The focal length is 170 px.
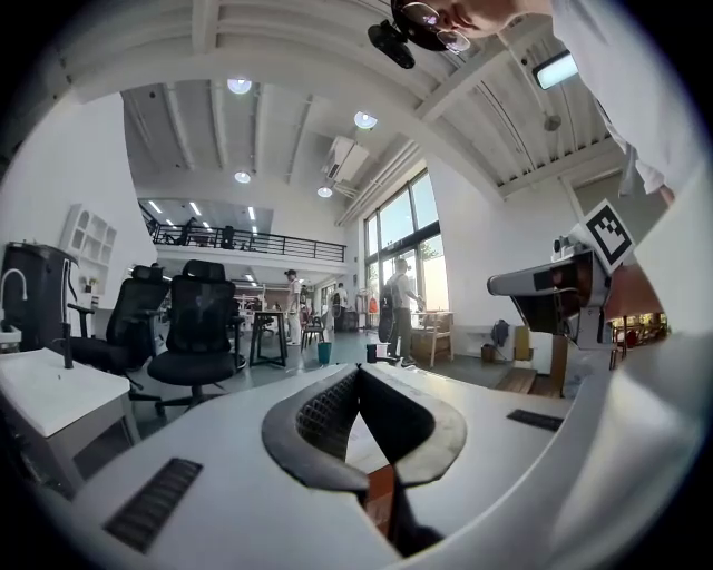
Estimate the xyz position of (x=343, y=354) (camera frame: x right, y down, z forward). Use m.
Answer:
(-0.201, 1.283, 2.859)

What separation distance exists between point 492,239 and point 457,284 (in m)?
1.01

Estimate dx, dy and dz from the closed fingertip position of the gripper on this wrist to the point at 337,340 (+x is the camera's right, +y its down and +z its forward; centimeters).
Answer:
(-47.4, 143.4, 410.4)

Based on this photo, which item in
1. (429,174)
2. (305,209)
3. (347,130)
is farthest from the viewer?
(305,209)

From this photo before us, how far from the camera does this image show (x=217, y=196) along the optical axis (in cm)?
496.9

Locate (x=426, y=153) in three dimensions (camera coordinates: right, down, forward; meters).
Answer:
(1.866, -3.418, 3.562)

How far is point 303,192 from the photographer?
6.67 metres

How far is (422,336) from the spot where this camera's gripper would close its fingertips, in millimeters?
2950

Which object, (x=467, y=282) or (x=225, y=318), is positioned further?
(x=467, y=282)

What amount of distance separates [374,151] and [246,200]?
5133 mm

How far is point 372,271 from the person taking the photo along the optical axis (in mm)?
6078

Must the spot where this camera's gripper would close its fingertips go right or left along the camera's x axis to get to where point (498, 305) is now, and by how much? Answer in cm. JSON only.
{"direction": "right", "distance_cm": 223.3}

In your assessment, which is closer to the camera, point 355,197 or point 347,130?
point 347,130

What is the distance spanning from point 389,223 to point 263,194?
202.51 inches

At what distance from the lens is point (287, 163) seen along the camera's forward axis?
17.769 feet

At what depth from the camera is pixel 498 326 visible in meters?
1.94

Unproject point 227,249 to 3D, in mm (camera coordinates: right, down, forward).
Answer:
(-4437, -1159, 5000)

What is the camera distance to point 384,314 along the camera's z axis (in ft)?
8.49

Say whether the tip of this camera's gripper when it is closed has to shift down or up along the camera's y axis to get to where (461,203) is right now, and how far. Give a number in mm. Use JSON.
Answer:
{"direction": "up", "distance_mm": 1619}

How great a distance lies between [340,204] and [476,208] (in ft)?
20.39

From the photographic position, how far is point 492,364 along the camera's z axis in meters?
1.84

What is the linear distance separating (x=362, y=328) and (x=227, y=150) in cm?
827.8

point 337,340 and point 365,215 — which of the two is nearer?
point 337,340

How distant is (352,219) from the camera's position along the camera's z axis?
23.067 ft

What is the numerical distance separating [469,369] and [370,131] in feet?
20.66

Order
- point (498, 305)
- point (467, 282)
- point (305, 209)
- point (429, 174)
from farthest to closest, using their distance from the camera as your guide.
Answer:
point (305, 209) > point (429, 174) > point (467, 282) > point (498, 305)

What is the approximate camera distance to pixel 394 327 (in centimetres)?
246.6
